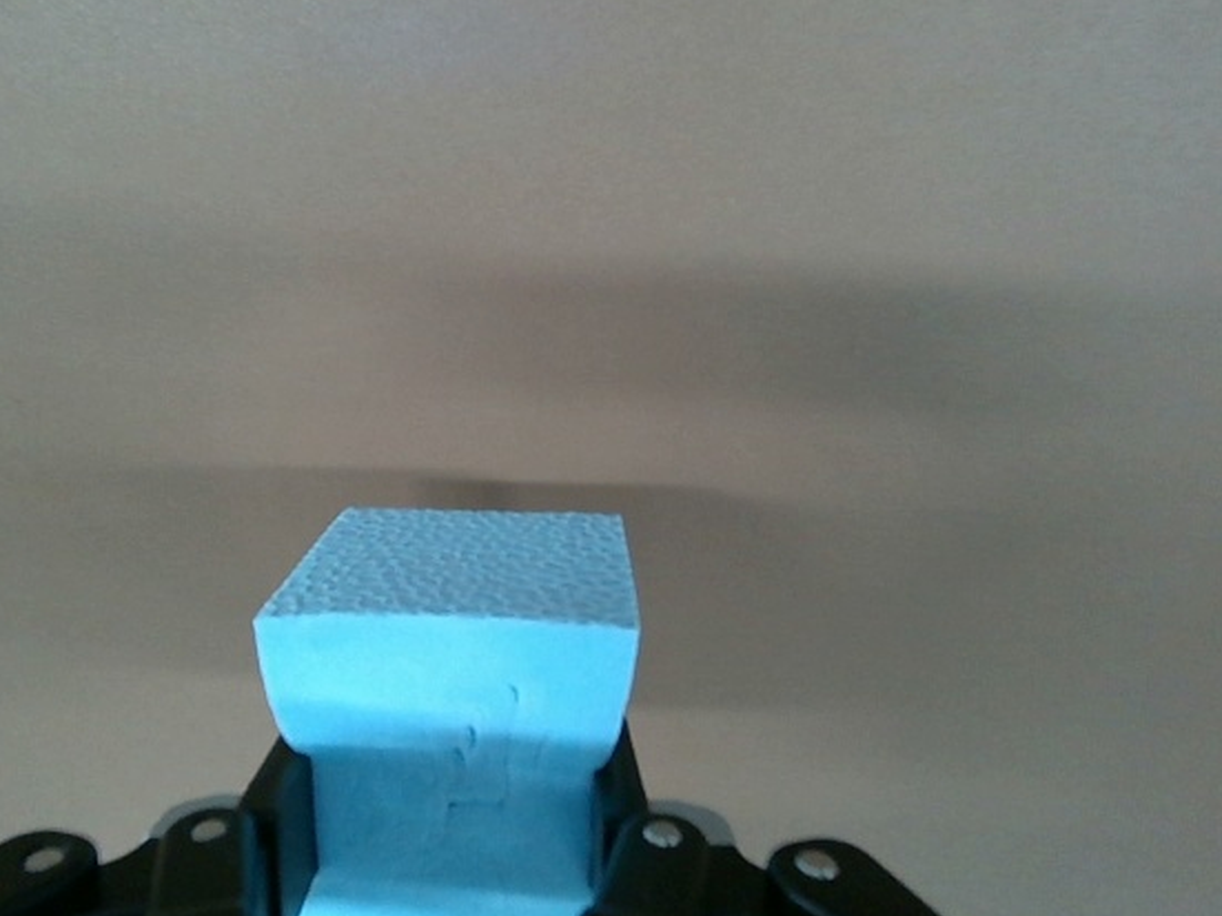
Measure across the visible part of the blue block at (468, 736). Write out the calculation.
Physical span ≈ 5.3 cm
Edge pixels: (284, 732), (614, 740)
Span in the image = √((614 - 284)² + (740 - 732)²) = 330 px
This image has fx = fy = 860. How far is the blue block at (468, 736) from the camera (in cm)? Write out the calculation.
Distance = focal length × physical span / span in the image = 860 × 5.3 / 330 = 13.8 cm
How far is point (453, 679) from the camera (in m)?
0.134
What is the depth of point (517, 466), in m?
0.227
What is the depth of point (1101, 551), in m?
0.231
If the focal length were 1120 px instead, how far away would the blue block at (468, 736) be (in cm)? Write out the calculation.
Distance = focal length × physical span / span in the image = 1120 × 5.3 / 330 = 18.0 cm
